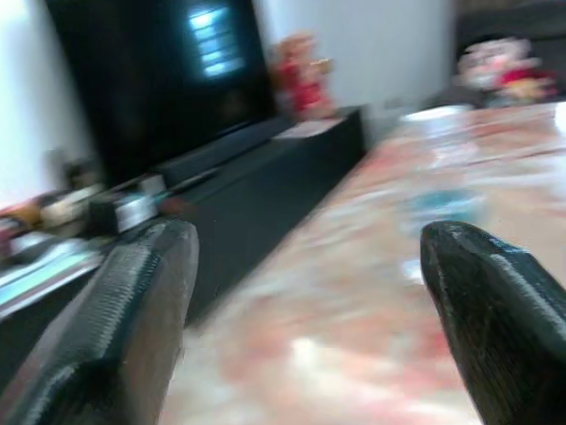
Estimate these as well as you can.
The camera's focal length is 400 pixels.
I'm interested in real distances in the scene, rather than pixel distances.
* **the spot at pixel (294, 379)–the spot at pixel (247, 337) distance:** 0.060 m
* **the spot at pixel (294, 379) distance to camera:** 0.260 m
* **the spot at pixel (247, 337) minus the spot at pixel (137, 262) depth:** 0.237 m
